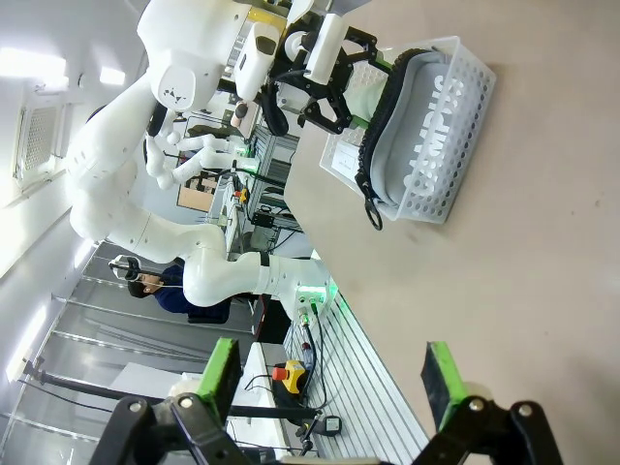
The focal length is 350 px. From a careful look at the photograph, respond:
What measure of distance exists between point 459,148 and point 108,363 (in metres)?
3.680

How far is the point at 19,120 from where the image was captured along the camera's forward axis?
2.373 meters

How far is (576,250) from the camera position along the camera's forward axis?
232 mm

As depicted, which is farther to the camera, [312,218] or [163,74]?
[312,218]

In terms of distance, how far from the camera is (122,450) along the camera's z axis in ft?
0.236

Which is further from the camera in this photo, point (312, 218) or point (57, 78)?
point (57, 78)

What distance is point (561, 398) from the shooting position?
0.218 metres

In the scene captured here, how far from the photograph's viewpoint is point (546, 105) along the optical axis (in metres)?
0.267

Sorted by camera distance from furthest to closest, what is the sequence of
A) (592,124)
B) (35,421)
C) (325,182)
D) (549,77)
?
(35,421) → (325,182) → (549,77) → (592,124)

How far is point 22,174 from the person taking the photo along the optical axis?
260.1cm

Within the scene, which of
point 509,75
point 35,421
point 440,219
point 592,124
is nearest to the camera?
point 592,124

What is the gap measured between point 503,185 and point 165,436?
36.7cm

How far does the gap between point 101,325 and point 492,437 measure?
161.80 inches

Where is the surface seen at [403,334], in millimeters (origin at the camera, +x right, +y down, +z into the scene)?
(143, 132, 487)

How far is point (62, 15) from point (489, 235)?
4.085m

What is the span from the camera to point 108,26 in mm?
3411

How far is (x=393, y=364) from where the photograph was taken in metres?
0.497

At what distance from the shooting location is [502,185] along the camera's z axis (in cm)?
33.1

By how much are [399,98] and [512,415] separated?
1.144 feet

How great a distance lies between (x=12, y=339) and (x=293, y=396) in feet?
10.547

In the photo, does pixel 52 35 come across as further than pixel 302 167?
Yes

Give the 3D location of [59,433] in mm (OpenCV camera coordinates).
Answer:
(-2003, 1553, 2085)

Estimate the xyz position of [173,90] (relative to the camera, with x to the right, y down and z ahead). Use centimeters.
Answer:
(-15.4, -18.1, 37.2)
